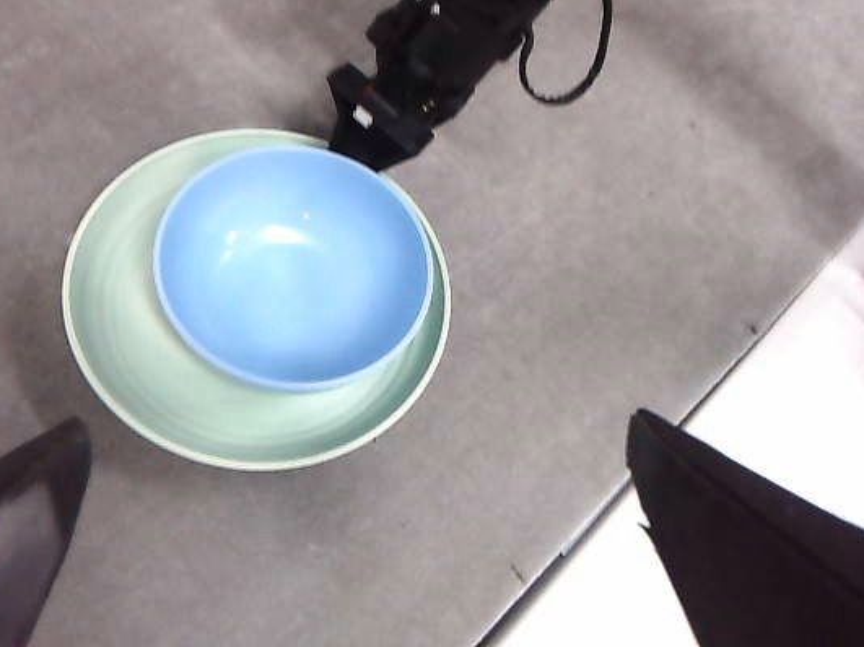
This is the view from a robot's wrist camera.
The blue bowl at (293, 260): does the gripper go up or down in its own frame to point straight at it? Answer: You'd move down.
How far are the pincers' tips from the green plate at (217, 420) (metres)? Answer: That's about 0.226m.
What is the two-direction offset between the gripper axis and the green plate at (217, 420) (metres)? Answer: Go 0.067m to the left and 0.115m down.
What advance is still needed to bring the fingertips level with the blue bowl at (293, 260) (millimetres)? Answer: About 275mm.
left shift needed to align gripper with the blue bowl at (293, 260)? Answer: Yes
